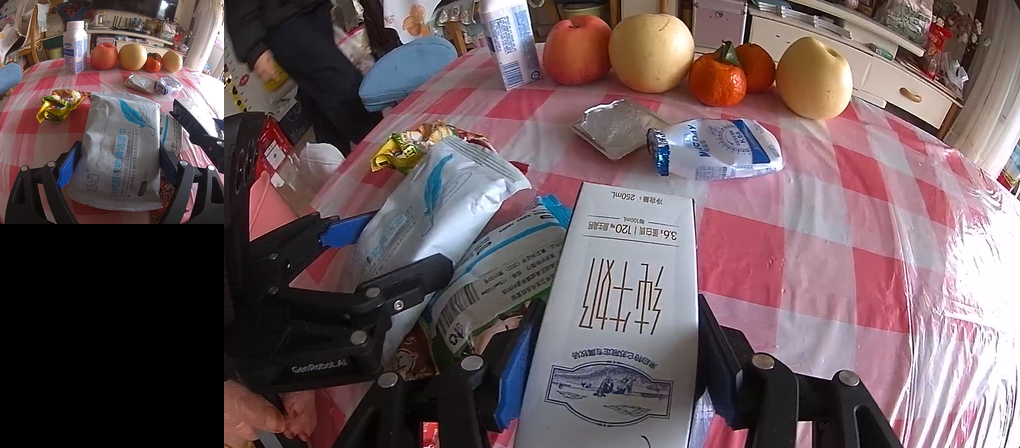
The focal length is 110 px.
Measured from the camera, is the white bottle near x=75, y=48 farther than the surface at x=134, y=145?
yes

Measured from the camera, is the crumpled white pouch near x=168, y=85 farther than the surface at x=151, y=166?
yes

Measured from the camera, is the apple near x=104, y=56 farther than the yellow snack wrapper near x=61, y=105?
yes

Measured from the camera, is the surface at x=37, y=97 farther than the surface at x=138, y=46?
no

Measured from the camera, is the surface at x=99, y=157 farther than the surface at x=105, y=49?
no

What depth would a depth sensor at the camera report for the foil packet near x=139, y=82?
~0.219 m

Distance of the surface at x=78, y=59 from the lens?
~0.219 m

